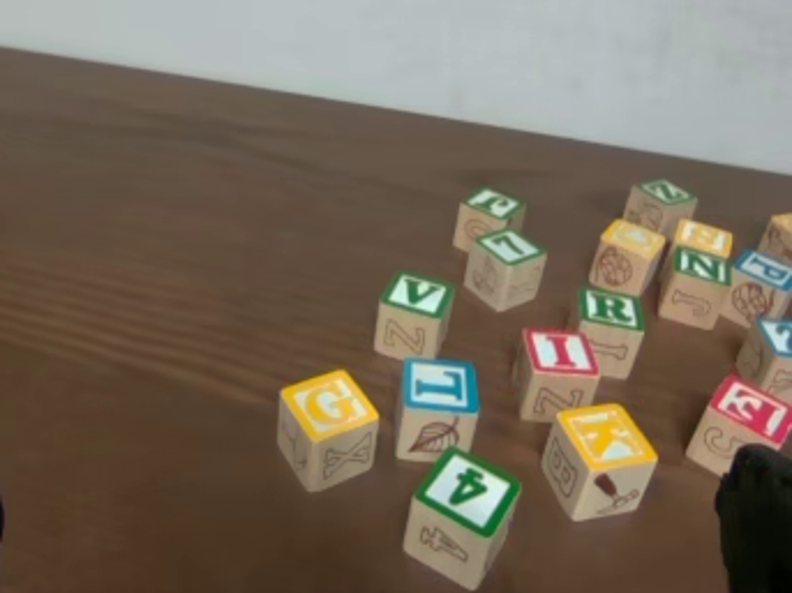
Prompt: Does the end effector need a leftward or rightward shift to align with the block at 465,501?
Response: Right.

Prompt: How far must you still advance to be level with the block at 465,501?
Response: 0.120 m.

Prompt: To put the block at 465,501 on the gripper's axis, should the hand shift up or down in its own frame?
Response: Down.

